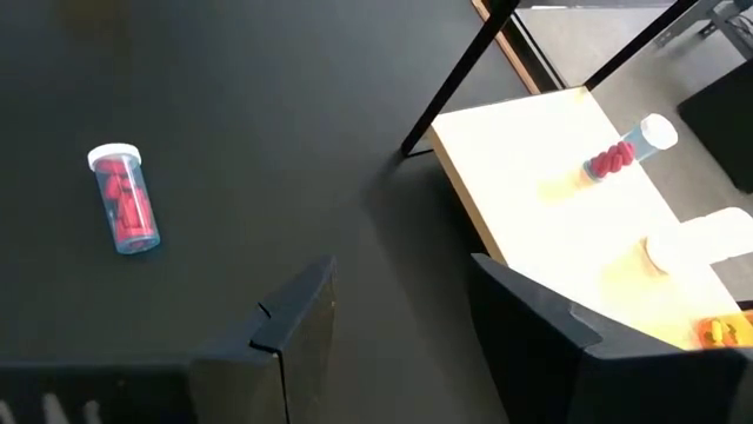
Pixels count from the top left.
depth of the red-pill bottle
~22.0 cm

left or right of the jaws: the red-pill bottle
left

